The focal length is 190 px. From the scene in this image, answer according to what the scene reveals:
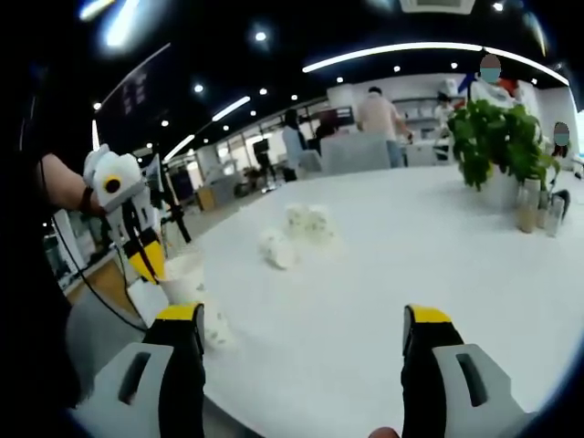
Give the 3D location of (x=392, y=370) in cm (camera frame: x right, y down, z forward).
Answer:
(9.7, 15.7, 14.4)

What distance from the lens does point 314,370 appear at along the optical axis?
0.17 meters

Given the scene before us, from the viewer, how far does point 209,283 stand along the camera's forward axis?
0.40 metres

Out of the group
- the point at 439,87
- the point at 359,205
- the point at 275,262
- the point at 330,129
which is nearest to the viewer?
the point at 275,262

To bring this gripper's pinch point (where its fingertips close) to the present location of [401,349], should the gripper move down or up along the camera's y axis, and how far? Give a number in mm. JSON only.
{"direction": "down", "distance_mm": 89}

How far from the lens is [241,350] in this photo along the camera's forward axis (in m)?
0.22

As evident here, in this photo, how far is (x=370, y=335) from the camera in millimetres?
198

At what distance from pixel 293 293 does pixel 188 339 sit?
25.9 centimetres

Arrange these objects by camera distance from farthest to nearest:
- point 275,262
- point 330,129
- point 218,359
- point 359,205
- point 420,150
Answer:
point 330,129 > point 420,150 > point 359,205 > point 275,262 > point 218,359

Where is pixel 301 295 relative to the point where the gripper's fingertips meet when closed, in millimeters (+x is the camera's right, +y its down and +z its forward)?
(-11, 65, 176)

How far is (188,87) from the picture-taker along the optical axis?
2.62 metres

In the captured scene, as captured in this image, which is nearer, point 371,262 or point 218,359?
point 218,359

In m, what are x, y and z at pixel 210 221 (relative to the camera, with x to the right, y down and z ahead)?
(-2.052, -0.016, 4.027)

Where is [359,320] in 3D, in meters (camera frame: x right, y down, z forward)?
(0.076, 0.131, 0.225)

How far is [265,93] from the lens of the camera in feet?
12.28

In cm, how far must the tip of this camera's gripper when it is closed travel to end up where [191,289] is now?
14.1

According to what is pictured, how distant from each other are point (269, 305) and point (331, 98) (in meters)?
5.61

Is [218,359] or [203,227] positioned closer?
[218,359]

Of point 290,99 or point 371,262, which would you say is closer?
point 371,262

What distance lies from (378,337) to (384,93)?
17.451 feet

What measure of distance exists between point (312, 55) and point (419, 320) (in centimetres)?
438.0

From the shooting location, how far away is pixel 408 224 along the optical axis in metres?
0.41

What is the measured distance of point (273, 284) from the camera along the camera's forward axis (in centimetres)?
35.1

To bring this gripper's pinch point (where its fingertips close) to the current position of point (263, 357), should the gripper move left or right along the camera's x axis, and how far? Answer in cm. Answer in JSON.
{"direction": "left", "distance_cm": 6.1}

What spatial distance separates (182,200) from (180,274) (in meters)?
5.91

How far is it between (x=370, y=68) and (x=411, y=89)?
1.15 m

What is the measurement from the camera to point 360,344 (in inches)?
7.48
